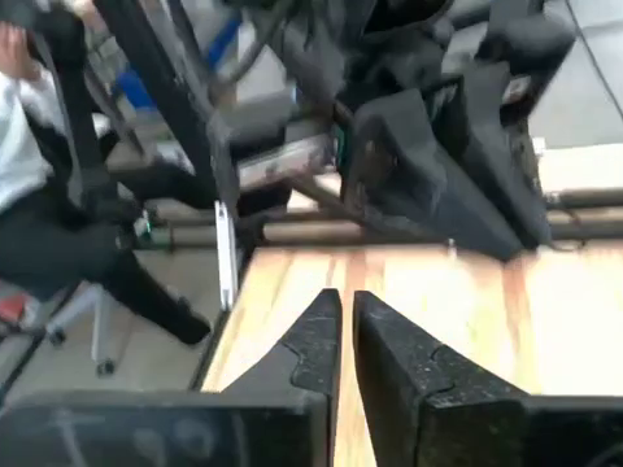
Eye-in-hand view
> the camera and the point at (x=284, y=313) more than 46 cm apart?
Yes
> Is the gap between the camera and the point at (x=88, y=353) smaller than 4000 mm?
Yes
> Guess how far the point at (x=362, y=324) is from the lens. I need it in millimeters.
It's 86 mm away.
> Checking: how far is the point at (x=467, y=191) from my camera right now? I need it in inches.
Looks like 7.3 in.
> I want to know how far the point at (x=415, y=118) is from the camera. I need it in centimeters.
18.7 cm or so.
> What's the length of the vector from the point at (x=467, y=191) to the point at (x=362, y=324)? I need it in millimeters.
Somewhere around 121 mm.
